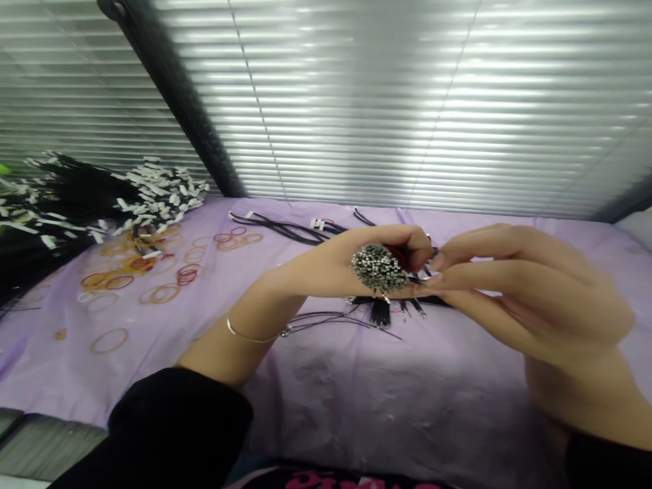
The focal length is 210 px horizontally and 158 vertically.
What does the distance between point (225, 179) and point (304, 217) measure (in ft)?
0.967

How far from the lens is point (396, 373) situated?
27.6cm

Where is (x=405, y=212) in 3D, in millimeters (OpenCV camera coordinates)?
(210, -110, 544)

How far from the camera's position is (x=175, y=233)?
1.793 feet

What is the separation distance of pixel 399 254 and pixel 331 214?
434 mm

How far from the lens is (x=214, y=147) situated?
56.8 centimetres

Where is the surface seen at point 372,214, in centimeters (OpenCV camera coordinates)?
(12.5, -10.6, 56.1)

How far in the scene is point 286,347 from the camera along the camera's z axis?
31.3 centimetres

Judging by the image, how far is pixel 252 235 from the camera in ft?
1.733

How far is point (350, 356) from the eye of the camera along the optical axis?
11.61 inches

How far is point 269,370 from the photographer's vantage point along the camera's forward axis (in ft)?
0.953

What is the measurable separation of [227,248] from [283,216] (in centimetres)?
16.4

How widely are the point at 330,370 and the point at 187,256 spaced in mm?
401

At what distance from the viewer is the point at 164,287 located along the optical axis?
41.8cm

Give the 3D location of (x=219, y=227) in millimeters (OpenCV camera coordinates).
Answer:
(-259, -54, 550)

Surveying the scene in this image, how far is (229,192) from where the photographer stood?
668mm

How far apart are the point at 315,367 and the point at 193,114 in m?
0.685
